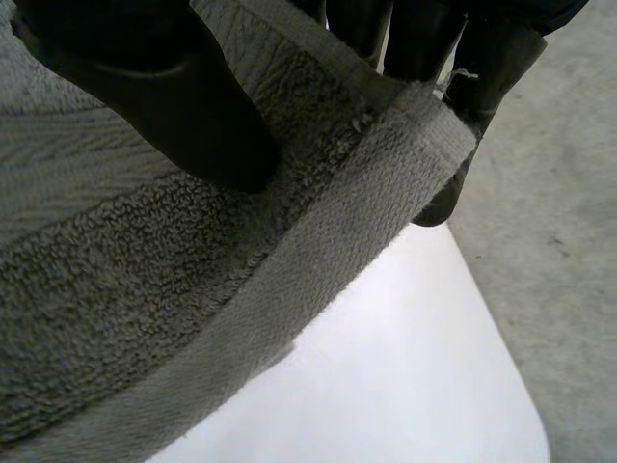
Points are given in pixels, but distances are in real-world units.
[INFO] d(the point at (x=581, y=239), the point at (x=486, y=184)): 122 mm.
[INFO] the point at (x=581, y=239)/the point at (x=372, y=375) closer to camera: The point at (x=372, y=375).
[INFO] the point at (x=569, y=158) camera range: 427 mm.
[INFO] the point at (x=543, y=61) distance from lens: 423 mm.
